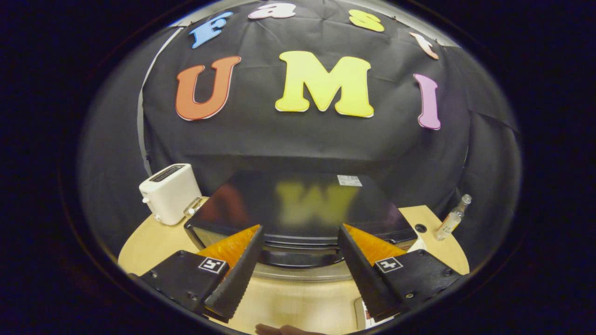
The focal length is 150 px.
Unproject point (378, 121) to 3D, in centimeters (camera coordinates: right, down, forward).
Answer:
(27.8, -20.2, 46.6)

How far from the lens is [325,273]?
211mm

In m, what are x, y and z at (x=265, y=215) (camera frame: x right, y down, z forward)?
(-0.049, 0.071, 0.189)

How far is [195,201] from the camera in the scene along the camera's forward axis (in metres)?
0.340

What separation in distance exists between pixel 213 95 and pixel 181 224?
532mm

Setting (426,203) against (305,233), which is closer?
(305,233)

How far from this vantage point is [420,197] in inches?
23.17

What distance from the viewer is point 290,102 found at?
0.453 m

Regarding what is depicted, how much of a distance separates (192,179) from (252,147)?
0.876ft

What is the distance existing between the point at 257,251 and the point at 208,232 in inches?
3.43

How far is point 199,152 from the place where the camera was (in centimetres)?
49.4

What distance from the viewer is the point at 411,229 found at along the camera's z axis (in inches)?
6.06

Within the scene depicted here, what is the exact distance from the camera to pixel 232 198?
22.1cm

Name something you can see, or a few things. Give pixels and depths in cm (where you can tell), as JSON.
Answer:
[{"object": "toaster oven", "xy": [302, 204], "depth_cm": 21.8}, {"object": "handle", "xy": [300, 257]}, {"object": "table", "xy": [298, 302]}, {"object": "small clear bottle", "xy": [452, 218]}, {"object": "white toaster", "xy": [170, 193]}]

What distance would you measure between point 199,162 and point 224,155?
0.450 ft

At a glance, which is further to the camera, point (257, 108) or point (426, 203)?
point (426, 203)

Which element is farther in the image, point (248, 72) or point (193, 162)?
point (193, 162)

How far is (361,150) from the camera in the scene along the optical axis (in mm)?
506
